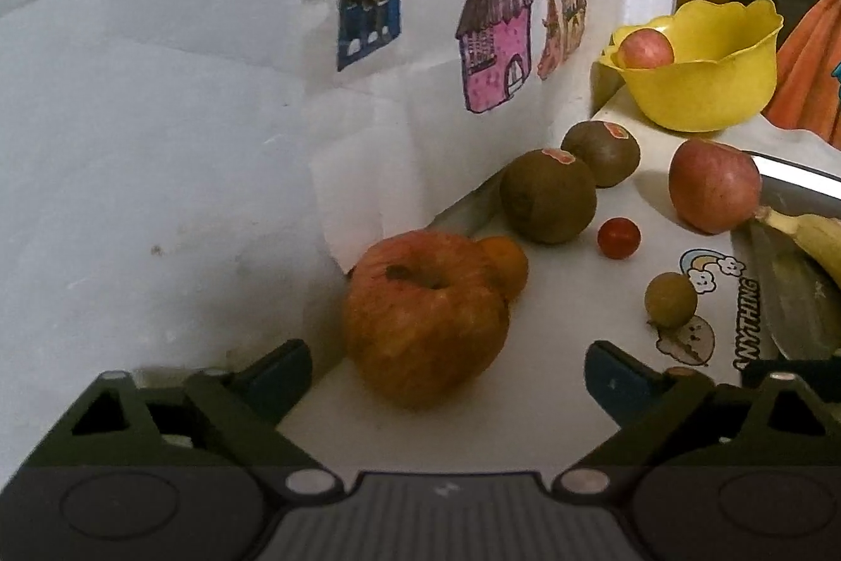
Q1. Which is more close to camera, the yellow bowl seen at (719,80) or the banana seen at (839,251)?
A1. banana

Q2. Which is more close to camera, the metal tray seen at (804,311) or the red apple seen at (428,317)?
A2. red apple

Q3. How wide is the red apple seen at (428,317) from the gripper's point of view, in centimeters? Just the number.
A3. 6.0

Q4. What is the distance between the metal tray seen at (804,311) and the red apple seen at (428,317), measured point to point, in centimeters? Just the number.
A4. 23.4

